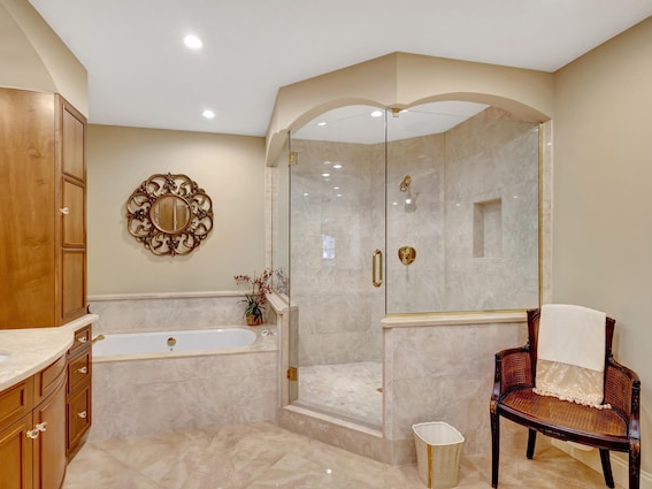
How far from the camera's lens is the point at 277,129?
287cm

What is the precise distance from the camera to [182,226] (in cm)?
369

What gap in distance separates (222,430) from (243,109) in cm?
275

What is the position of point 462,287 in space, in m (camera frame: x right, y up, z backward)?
(1.15, -0.36, -2.97)

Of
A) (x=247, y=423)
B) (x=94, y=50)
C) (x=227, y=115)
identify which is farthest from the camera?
(x=227, y=115)

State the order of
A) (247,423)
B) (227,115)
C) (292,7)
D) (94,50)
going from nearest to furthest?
(292,7)
(94,50)
(247,423)
(227,115)

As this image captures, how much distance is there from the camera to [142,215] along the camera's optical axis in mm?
3583

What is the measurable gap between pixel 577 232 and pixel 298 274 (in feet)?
7.32

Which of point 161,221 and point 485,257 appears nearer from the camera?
point 485,257

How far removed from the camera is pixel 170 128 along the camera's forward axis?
365cm

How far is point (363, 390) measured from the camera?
2971mm

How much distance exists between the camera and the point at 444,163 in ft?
10.6

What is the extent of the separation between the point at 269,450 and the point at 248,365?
0.65 m

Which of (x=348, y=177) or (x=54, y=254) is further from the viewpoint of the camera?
(x=348, y=177)

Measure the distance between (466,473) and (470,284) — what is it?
4.55 ft

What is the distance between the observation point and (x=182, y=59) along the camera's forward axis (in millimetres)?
2286

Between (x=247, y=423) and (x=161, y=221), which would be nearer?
(x=247, y=423)

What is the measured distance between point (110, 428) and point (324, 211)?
2.57 meters

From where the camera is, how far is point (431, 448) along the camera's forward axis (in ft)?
6.68

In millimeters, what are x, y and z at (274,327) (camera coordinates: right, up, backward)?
(-549, -872, -3613)

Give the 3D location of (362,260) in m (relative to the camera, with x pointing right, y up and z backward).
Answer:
(0.39, -0.17, -3.69)

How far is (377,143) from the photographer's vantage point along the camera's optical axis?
3.11 m

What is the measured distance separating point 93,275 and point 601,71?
4.54 m
